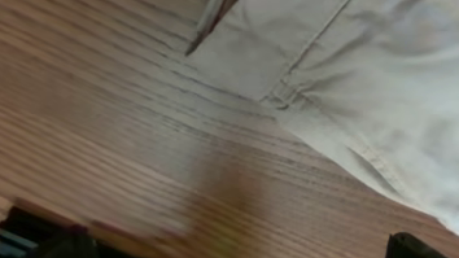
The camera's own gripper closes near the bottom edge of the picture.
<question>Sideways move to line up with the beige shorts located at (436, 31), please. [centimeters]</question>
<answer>It comes to 9.0 centimeters right.</answer>
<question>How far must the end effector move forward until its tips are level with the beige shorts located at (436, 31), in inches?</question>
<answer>Looks like 4.5 inches.</answer>
